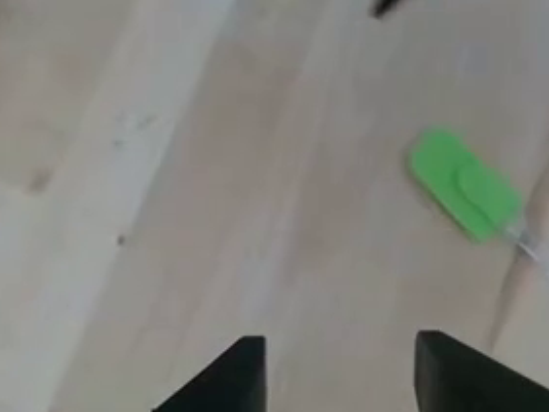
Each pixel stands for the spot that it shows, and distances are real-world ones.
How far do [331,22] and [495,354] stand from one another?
7.76 inches

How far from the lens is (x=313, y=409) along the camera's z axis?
301 mm

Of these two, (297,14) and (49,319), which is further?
(297,14)

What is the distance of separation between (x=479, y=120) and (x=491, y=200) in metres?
0.047

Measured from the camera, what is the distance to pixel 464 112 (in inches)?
13.63

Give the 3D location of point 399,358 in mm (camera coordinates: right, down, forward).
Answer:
(62, 76, 310)

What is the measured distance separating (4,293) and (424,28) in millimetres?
262

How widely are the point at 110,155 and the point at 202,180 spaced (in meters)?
0.049

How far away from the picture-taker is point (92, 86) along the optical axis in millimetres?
334

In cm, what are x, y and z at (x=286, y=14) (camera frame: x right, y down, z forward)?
(0.7, -10.4, 35.3)

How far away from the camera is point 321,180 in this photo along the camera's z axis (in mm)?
330

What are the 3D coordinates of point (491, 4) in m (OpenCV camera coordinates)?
(0.123, -0.114, 0.364)

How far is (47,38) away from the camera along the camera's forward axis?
339 mm

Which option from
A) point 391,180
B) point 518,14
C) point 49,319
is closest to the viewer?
point 49,319

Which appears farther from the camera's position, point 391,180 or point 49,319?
point 391,180

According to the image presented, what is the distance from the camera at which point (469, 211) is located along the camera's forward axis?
0.328 meters

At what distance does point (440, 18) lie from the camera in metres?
0.359

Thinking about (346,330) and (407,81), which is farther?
(407,81)

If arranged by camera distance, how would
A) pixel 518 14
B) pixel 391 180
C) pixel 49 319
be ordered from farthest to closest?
pixel 518 14 → pixel 391 180 → pixel 49 319

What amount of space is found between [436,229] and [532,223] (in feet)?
0.172

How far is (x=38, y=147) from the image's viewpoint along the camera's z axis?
324 mm

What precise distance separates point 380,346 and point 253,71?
0.521ft

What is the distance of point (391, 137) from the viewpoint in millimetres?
339
